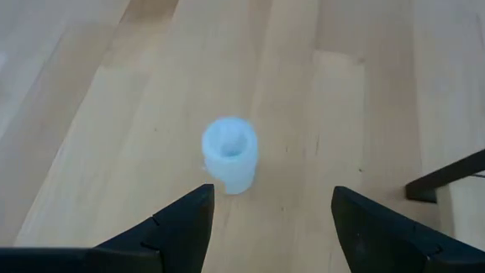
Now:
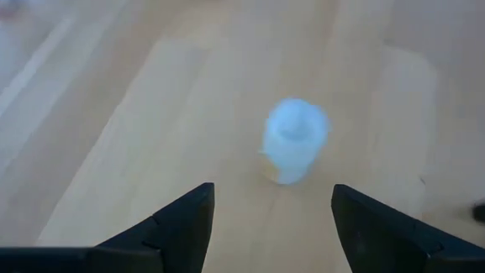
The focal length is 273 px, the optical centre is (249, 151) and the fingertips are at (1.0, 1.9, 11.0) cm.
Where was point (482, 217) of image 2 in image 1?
[412, 197]
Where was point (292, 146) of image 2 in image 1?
[230, 161]
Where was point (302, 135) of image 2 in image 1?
[237, 151]
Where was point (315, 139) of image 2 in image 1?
[250, 152]
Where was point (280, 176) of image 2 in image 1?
[227, 188]
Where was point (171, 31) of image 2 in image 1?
[112, 57]
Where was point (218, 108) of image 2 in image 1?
[163, 128]
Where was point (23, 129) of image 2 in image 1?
out of view
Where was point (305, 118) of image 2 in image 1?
[237, 135]
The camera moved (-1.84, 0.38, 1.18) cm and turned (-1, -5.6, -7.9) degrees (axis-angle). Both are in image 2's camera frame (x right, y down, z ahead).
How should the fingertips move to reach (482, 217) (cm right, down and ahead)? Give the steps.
In image 1: (412, 197)
Lens distortion: small
With the camera's turn undone = (412, 197) rotated by (1, 5.6, 7.9) degrees = (441, 220)
Disparity in x = 441 - 482 = -41 px
Pixels from centre = 441 - 249 = 192 px
Depth = (focal length · move right - pixels from centre · move ahead) / disparity = (273 · (-1.84) - 192 · 1.18) / (-41) = (-502.32 - 226.56) / (-41) = -728.88 / (-41) = 17.8 cm
Right of the camera ≈ 15.4 cm
Down from the camera ≈ 4.4 cm
From the fingertips = (right, down, depth) - fingertips = (15.4, 4.4, 17.8) - (1.0, 1.9, 11.0) = (14.4, 2.5, 6.8) cm
Between the fingers? no
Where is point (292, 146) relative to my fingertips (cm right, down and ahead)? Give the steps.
In image 1: (230, 161)
Lens distortion: small
With the camera's turn undone = (230, 161) rotated by (1, 5.6, 7.9) degrees = (256, 155)
Disparity in x = 256 - 292 = -36 px
Pixels from centre = 256 - 249 = 7 px
Depth = (focal length · move right - pixels from centre · move ahead) / disparity = (273 · (-1.84) - 7 · 1.18) / (-36) = (-502.32 - 8.26) / (-36) = -510.58 / (-36) = 14.2 cm
Right of the camera = (x - centre x) · depth / focal length = (292 - 249) · 14.2 / 273 = 2.2 cm
Down from the camera = (y - centre y) · depth / focal length = (146 - 151) · 14.2 / 273 = -0.3 cm
From the fingertips = (right, down, depth) - fingertips = (2.2, -0.3, 14.2) - (1.0, 1.9, 11.0) = (1.2, -2.2, 3.2) cm
Between the fingers? no
